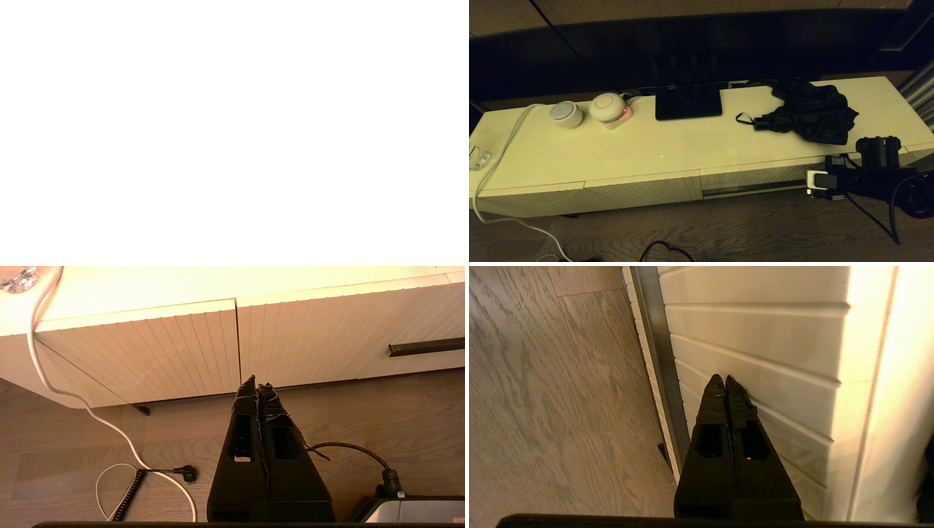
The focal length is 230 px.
Input: Tell me the distance between the surface at column 486, row 442 and the surface at column 495, row 501.
A. 0.120 m B. 0.457 m C. 0.062 m D. 0.235 m
Output: A.
Input: What's the distance to the surface at column 585, row 304 from the camera position?
A. 0.178 m B. 1.833 m C. 0.842 m D. 0.387 m
Output: D.
Input: What's the difference between how far the surface at column 631, row 485 is and how far the surface at column 528, row 434 is from the camera?
A. 0.131 m B. 0.066 m
Output: A.
Input: camera to the surface at column 486, row 442 distance pls
A. 0.384 m B. 0.809 m
Output: A.
Input: At what distance from the camera does the surface at column 665, row 492 appear?
A. 0.591 m B. 0.360 m
Output: A.
Input: the depth at the surface at column 572, row 448?
A. 0.453 m B. 0.776 m C. 0.265 m
Output: A.
Input: Please determine how far apart the surface at column 572, row 448 and the surface at column 631, row 485 are.
A. 0.163 m B. 0.078 m
Output: A.
Input: Can you measure the surface at column 665, row 492 to the surface at column 585, row 304?
A. 0.324 m B. 0.459 m
Output: B.
